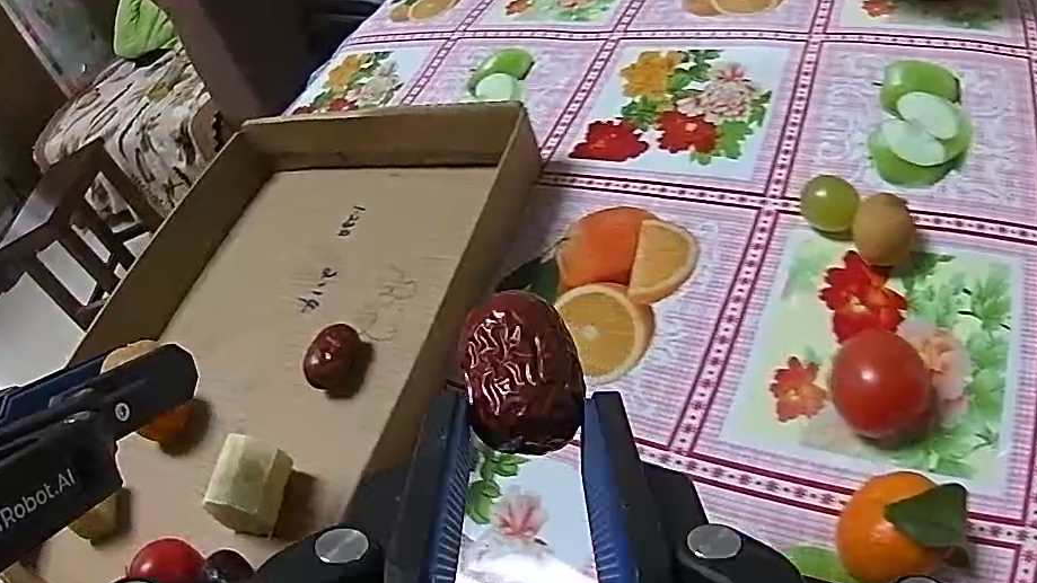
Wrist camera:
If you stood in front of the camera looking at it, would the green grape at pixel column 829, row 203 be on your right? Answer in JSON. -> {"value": "no"}
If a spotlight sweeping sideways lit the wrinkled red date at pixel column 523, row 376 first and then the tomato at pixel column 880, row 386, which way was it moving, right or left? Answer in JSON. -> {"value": "right"}
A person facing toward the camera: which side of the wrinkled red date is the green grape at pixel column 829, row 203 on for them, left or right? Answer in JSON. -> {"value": "left"}
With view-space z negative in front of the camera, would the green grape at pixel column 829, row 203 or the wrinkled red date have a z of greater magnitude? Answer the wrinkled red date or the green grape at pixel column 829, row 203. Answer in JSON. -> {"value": "the green grape"}
